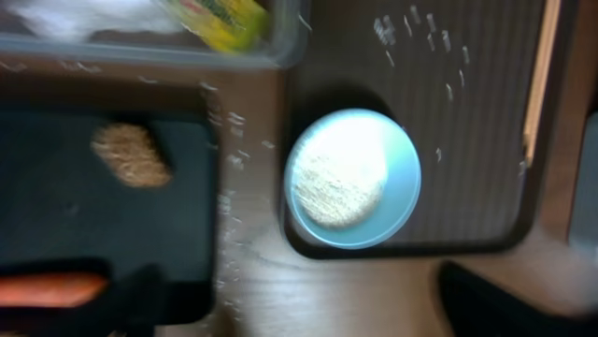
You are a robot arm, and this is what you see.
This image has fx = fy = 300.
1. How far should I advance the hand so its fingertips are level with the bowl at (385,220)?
About 16.8cm.
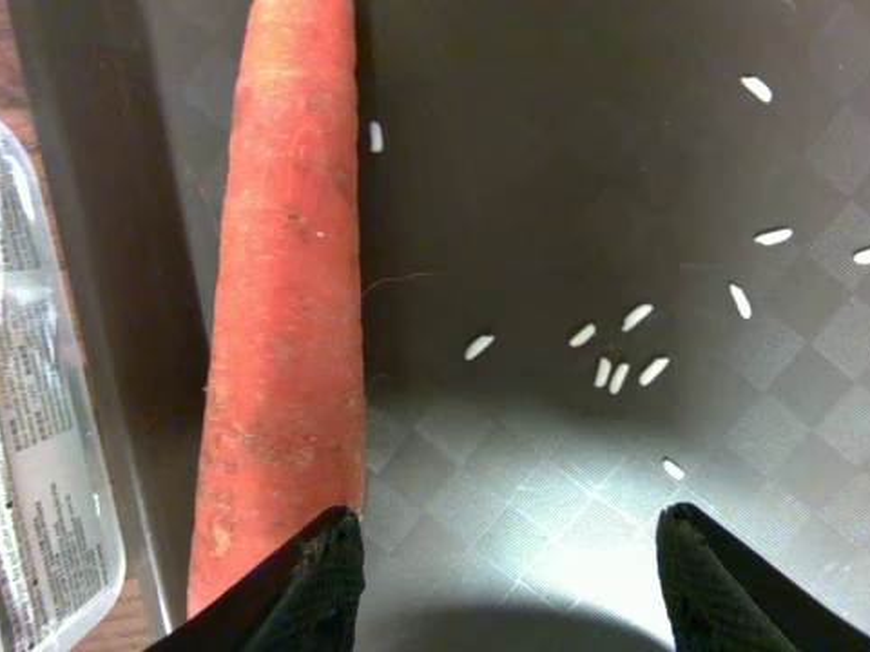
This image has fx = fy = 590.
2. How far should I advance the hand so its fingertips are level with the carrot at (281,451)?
About 0.6cm.
